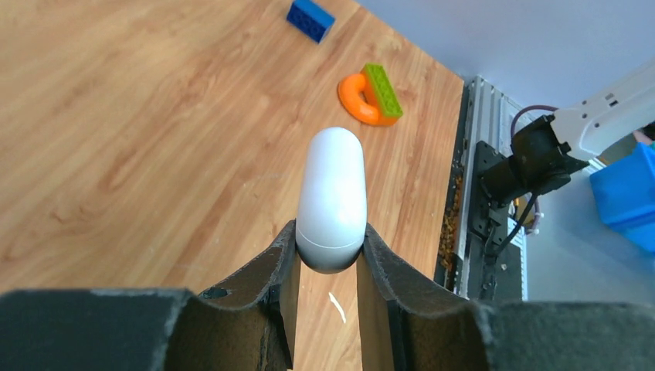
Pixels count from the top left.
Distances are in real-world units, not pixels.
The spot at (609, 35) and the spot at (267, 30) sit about 24.2 in from each other.
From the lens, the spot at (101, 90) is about 13.3 in away.
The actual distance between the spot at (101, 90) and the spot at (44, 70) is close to 1.9 in.
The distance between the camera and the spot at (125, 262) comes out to 11.1 in.
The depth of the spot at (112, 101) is 13.3 in.
